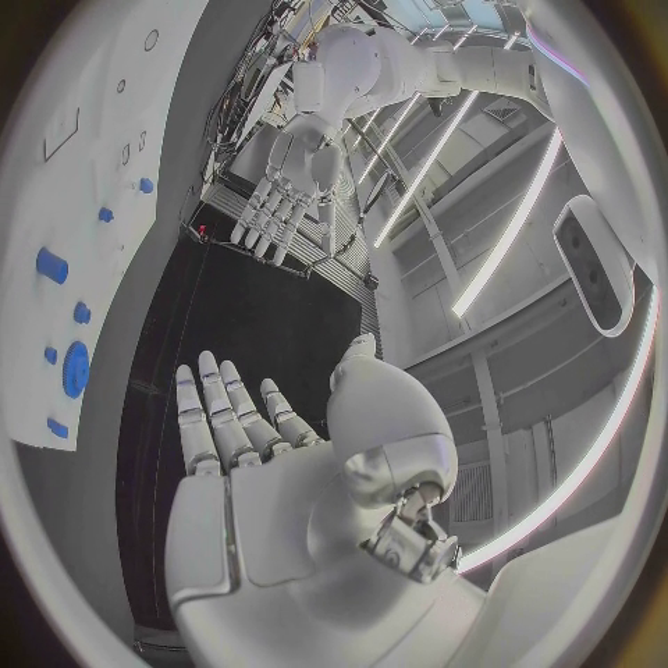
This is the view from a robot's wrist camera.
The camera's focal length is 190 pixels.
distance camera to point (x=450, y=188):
8.0 ft.
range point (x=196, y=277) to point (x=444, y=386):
9.2 ft.
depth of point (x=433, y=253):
8.9 ft.
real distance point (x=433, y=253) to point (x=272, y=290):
9.2 ft.
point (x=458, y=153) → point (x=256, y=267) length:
12.1 ft.
